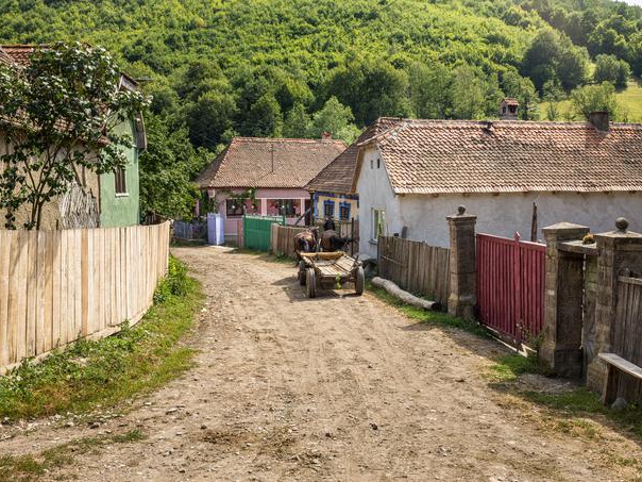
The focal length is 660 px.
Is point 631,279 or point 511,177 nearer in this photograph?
point 631,279

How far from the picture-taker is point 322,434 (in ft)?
22.4

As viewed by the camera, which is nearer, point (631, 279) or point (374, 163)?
point (631, 279)

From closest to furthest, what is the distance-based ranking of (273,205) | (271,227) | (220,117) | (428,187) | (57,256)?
(57,256) → (428,187) → (271,227) → (273,205) → (220,117)

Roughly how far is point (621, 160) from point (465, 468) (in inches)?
801

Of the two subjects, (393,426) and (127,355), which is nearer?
(393,426)

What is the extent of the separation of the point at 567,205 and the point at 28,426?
18.8m

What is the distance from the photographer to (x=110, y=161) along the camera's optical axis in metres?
10.6

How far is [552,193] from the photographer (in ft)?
70.5

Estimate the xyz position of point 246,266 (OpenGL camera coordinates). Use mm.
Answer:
(-2704, -920, -23708)

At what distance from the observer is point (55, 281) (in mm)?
8873

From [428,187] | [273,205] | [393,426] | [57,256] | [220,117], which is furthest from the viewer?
[220,117]

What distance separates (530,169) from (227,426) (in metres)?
17.4

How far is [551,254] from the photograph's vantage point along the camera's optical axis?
951 cm

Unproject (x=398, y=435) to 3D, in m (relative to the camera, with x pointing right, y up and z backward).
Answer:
(0.80, -2.02, -6.81)

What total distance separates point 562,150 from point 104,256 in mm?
17882

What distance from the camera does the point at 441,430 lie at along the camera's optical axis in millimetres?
6959

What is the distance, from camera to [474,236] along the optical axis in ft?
42.9

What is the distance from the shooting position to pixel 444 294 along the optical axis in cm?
1421

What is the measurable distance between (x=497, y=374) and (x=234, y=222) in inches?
1142

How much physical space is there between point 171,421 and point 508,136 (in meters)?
19.0

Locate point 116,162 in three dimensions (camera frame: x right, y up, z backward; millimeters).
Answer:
(-3307, 1272, -10623)

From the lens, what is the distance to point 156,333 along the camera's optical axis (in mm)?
11403
